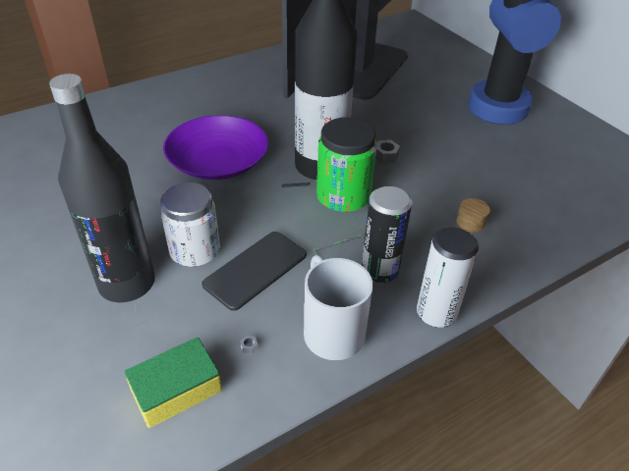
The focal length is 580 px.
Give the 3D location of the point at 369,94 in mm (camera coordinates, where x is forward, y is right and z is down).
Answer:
(1131, 106, -273)

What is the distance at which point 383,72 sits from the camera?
1195 mm

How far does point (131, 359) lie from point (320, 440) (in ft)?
2.608

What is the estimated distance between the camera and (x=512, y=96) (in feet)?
3.504

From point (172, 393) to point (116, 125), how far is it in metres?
0.602

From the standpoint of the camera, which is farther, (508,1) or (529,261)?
(508,1)

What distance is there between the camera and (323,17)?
782 millimetres

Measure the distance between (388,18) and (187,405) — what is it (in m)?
1.086

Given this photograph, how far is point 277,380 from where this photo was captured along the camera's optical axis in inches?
27.02

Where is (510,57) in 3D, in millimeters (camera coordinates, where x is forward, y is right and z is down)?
(1016, 341, -311)

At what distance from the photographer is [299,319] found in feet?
2.463

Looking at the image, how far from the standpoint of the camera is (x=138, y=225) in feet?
2.329

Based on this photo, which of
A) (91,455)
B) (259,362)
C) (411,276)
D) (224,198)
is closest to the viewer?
(91,455)

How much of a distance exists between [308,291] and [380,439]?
2.825ft

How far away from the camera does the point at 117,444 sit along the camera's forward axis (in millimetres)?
626

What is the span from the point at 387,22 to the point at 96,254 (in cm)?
97.2

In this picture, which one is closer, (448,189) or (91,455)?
(91,455)

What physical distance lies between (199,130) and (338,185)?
0.984 ft

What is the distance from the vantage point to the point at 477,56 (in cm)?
127.5

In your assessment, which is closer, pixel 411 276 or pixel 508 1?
pixel 411 276

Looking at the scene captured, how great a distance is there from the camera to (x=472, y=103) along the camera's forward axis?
1.101m

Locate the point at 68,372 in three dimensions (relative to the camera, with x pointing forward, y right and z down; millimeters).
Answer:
(687, -290, 162)

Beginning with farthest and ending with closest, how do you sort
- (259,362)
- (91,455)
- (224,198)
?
1. (224,198)
2. (259,362)
3. (91,455)
